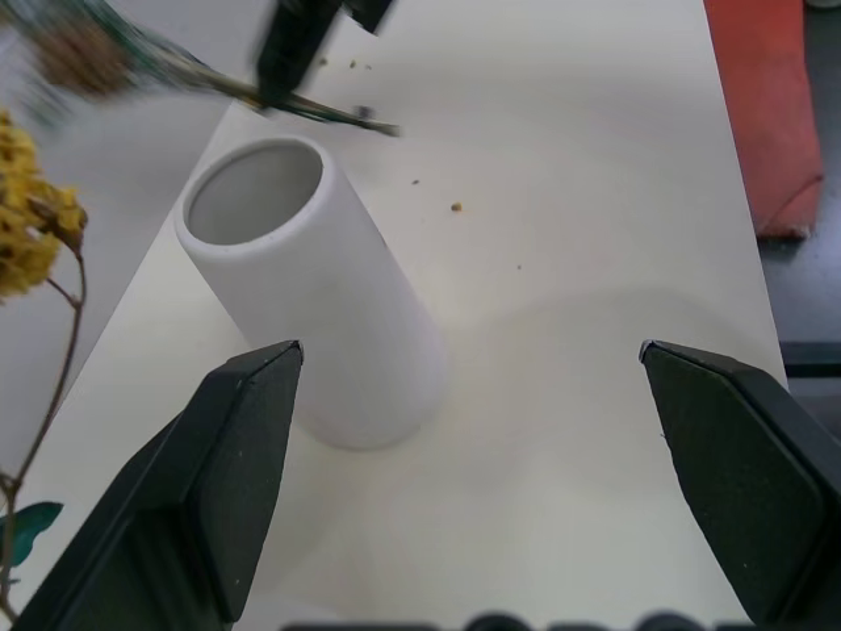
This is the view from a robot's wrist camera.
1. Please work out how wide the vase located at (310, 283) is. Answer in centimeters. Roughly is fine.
6 cm
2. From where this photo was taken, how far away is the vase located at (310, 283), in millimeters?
172 mm
